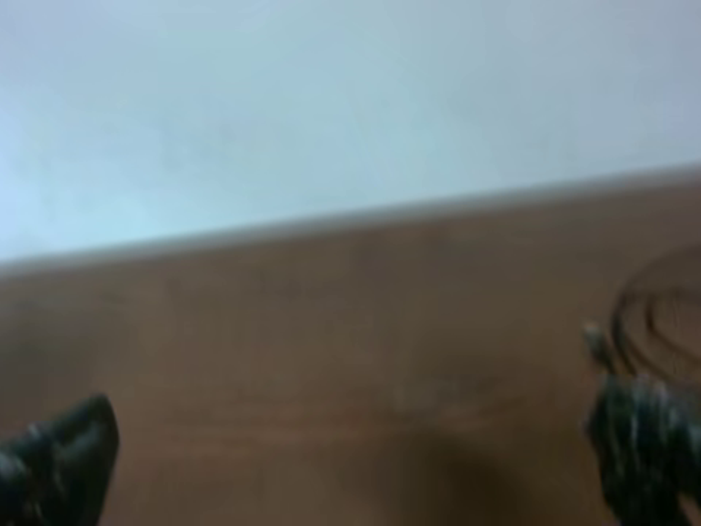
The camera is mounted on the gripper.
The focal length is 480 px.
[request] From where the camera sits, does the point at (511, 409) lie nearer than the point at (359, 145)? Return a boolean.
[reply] True
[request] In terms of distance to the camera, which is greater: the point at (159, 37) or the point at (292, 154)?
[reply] The point at (292, 154)
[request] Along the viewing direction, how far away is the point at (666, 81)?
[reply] 57.0 centimeters
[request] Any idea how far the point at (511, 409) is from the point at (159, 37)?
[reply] 52.5 centimeters
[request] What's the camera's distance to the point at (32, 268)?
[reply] 67.0 centimeters
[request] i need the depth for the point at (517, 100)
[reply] 57.7 centimeters
